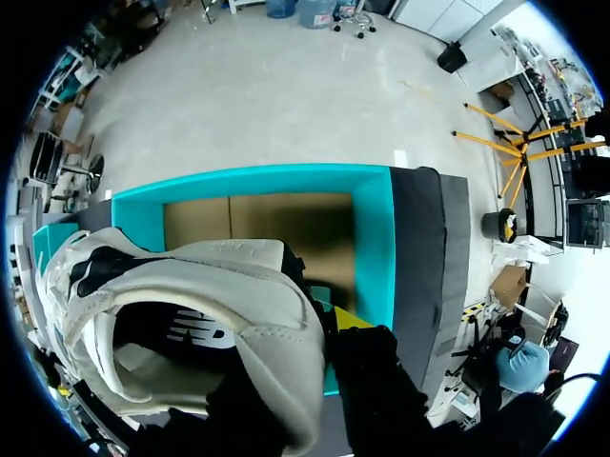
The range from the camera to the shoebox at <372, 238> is 10.4 in.
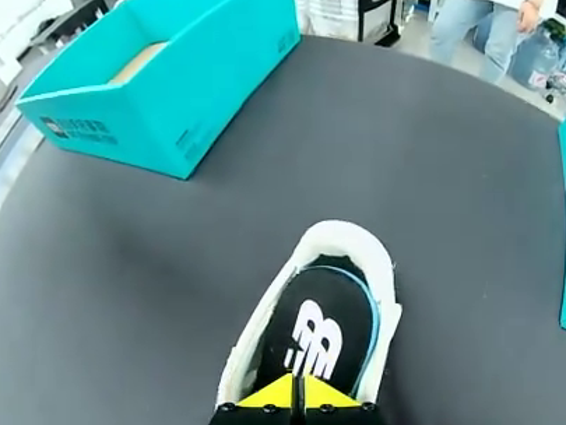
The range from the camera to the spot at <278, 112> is 13.3 in.
